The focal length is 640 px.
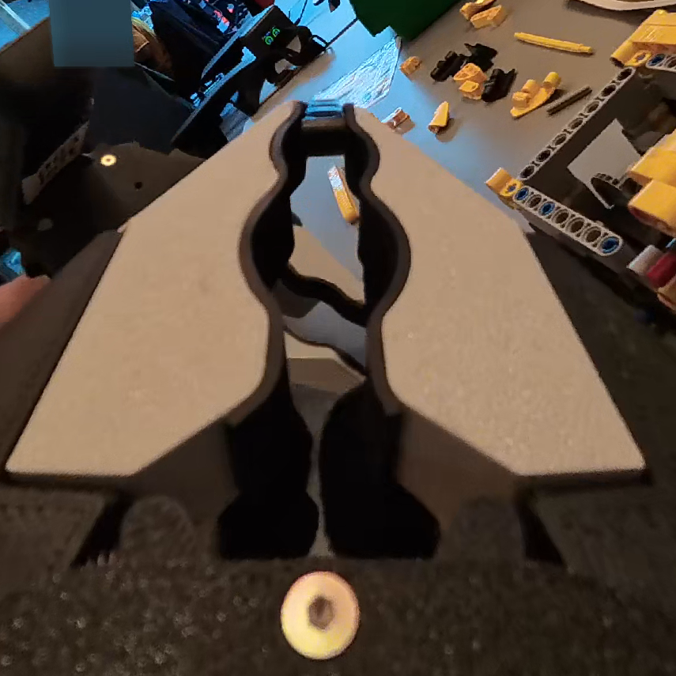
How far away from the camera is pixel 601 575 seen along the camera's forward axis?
0.206 feet

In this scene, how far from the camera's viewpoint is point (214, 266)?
8.9 centimetres

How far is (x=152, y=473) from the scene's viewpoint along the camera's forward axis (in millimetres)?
69

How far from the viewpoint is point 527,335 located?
0.266ft

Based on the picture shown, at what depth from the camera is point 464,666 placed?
0.055m

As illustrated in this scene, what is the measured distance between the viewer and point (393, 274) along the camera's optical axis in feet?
0.327

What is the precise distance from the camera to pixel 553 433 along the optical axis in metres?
0.072

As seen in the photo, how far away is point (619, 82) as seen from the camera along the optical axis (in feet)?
0.686

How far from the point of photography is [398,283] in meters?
0.089

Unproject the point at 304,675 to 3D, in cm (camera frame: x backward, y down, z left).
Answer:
(-5.4, 2.3, 0.2)
